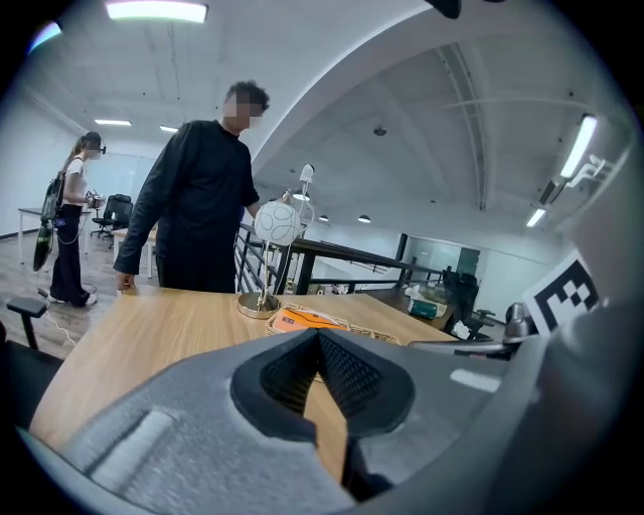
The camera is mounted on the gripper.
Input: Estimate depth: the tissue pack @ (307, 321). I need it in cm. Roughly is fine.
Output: 32 centimetres
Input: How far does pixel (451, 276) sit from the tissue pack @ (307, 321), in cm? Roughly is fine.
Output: 195 centimetres
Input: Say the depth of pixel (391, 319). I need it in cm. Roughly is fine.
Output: 67 centimetres
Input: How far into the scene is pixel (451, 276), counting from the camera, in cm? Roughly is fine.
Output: 146 centimetres
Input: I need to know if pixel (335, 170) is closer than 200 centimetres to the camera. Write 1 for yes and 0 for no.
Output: 0
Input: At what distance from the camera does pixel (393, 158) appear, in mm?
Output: 3156 millimetres
